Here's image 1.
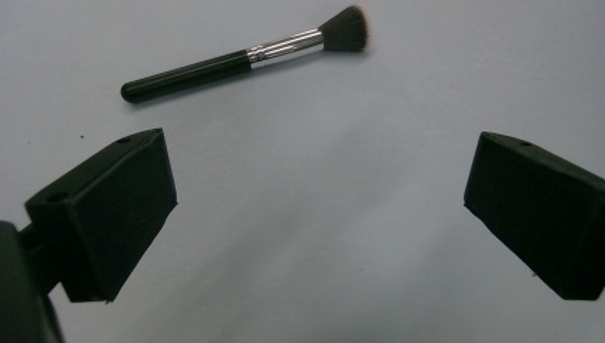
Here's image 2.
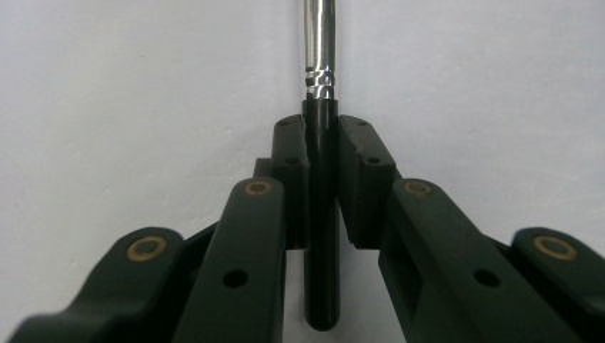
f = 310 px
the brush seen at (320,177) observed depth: 10 cm.
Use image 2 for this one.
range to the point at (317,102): 10 cm.
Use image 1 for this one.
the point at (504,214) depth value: 8 cm.
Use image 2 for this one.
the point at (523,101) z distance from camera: 11 cm.
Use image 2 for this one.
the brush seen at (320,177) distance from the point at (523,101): 8 cm.
